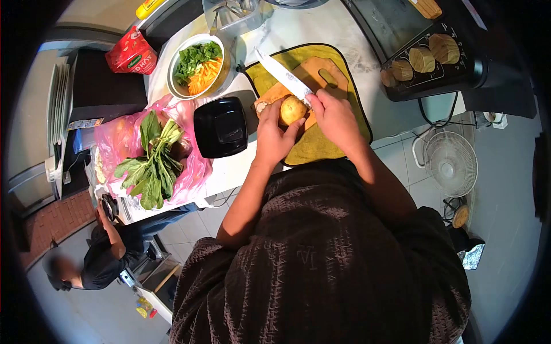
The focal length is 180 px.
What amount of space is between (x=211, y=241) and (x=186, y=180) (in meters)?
0.18

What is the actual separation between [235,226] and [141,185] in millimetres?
297

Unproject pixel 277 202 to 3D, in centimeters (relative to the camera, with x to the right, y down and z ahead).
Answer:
(0.0, 4.8, 33.3)

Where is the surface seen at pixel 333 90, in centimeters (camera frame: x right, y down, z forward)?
(13.0, -20.5, 36.8)

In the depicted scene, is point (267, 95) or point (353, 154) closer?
point (353, 154)

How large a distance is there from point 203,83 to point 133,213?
0.78 m

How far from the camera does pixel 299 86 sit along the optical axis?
1.007 ft

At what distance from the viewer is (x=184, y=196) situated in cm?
48.3

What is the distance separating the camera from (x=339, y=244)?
0.21 metres

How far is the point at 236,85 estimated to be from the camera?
0.41 metres

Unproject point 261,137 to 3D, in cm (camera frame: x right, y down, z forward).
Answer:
(-3.3, -8.1, 35.0)

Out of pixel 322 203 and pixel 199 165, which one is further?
pixel 199 165

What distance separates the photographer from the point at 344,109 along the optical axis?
0.939ft

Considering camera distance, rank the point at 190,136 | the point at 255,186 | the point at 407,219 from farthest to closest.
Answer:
the point at 190,136, the point at 255,186, the point at 407,219

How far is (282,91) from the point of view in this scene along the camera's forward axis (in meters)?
0.38

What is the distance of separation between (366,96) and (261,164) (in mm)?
307

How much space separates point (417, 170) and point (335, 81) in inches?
50.27

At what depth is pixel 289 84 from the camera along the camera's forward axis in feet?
1.01

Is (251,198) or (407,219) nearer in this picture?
(407,219)

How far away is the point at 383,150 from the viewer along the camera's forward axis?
4.435 ft

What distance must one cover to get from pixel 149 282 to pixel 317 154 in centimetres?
272.9

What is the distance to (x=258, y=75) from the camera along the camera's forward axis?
0.39m

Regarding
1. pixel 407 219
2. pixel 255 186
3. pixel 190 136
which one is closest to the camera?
pixel 407 219
